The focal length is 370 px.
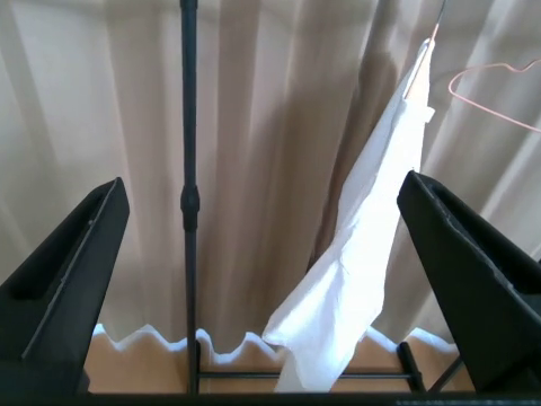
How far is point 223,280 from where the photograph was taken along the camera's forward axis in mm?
1045

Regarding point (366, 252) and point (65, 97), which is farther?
point (65, 97)

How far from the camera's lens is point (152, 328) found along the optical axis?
49.72 inches

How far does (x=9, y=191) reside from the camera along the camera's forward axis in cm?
83.1

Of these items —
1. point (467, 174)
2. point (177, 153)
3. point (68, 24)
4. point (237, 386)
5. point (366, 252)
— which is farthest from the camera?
point (237, 386)

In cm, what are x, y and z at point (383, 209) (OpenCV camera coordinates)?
(12.2, 0.7, 41.3)

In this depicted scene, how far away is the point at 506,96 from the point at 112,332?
1.314 m

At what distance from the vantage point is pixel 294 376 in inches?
22.71

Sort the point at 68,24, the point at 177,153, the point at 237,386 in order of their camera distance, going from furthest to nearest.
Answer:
1. the point at 237,386
2. the point at 177,153
3. the point at 68,24

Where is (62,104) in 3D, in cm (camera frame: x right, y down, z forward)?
(-40.3, -19.2, 68.1)

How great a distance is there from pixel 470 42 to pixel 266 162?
429 millimetres

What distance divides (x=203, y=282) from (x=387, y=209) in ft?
2.512

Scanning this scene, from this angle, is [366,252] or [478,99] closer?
[366,252]

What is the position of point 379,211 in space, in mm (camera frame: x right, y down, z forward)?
(116, 9, 410)

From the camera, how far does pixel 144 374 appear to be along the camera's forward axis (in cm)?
119.5

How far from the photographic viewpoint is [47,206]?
86.3cm

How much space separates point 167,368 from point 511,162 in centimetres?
115.4

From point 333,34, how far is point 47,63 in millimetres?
512

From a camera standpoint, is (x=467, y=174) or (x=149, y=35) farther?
(x=467, y=174)

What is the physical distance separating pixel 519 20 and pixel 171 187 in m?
0.747

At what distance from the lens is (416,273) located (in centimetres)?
115.6

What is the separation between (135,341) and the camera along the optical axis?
128.2cm

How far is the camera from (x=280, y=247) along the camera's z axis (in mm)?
1005
